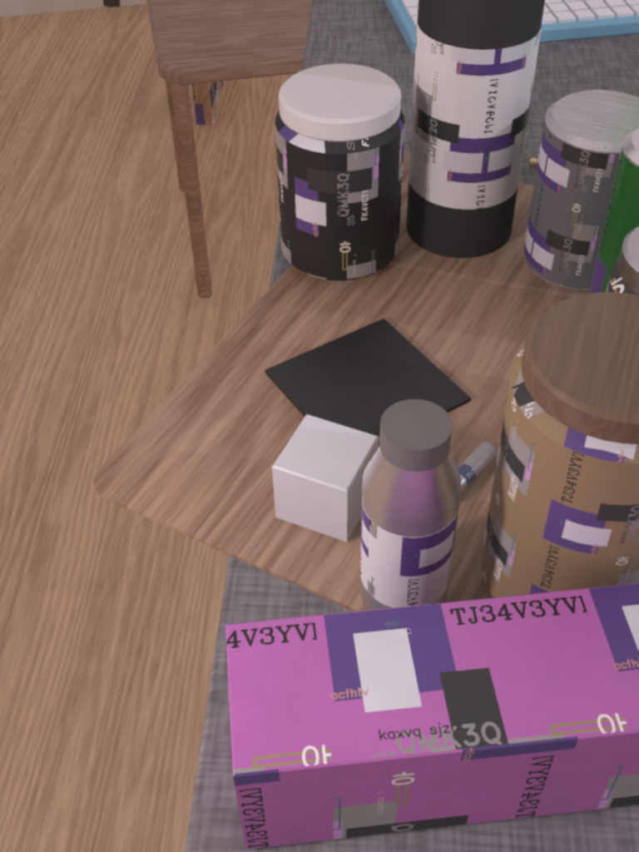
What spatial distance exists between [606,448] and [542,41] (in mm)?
667

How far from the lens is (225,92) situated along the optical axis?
8.122 ft

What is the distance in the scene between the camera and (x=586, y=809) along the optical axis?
0.420 metres

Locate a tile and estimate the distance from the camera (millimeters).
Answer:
(364, 378), 606 millimeters

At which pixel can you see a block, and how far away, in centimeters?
[323,477], 49.9 centimeters

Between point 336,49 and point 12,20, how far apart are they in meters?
2.203

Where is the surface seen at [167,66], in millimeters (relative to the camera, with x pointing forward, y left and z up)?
(1580, 241, 569)

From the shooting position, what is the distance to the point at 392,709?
38.1cm

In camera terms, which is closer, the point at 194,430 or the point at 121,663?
the point at 194,430

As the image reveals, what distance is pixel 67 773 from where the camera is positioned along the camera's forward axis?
1.240 m

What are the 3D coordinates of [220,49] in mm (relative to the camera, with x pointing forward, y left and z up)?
(1616, 161, 610)

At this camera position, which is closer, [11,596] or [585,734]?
[585,734]

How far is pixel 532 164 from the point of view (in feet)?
2.551

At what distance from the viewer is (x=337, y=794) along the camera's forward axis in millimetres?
383

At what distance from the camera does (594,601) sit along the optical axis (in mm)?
414

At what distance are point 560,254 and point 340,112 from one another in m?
0.171

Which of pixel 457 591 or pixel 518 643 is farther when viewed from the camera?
pixel 457 591

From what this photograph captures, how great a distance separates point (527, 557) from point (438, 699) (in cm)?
9.1

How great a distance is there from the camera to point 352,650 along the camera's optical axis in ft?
1.309
